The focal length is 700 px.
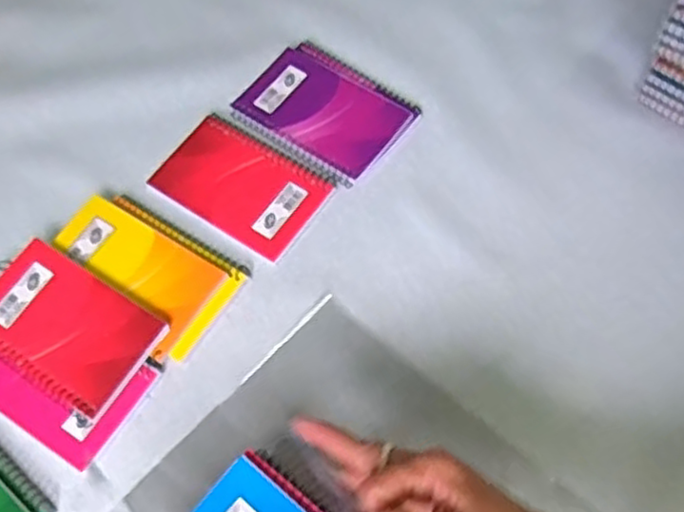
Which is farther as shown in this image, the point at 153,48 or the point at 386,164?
the point at 153,48

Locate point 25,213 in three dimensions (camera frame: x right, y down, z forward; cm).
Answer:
(-25.3, -3.4, 55.8)

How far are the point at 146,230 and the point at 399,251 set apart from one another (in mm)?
193

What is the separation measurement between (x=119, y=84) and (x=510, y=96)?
1.101 ft

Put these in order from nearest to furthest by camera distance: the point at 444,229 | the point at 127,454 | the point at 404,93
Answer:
the point at 127,454 → the point at 444,229 → the point at 404,93

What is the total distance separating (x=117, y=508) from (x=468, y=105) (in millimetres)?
407

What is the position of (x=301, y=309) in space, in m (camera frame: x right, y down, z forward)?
(-0.030, 0.039, 0.518)

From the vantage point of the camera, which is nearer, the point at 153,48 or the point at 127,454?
the point at 127,454

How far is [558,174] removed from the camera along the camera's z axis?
0.55m

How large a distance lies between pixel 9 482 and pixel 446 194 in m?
0.37

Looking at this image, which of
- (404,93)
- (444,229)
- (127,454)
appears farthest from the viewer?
(404,93)

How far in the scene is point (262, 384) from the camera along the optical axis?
0.49m

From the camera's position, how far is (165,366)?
1.618 ft

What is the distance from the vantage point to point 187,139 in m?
0.58

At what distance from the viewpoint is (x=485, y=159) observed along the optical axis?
565 mm

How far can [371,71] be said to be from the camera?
0.61 metres

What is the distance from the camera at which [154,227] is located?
0.54 meters

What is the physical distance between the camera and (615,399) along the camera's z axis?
479 millimetres

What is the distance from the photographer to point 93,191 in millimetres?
566

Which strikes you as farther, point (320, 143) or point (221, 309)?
point (320, 143)

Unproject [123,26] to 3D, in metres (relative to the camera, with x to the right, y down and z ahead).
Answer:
(-0.200, -0.210, 0.640)

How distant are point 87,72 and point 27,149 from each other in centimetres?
8.9

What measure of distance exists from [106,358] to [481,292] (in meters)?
0.27
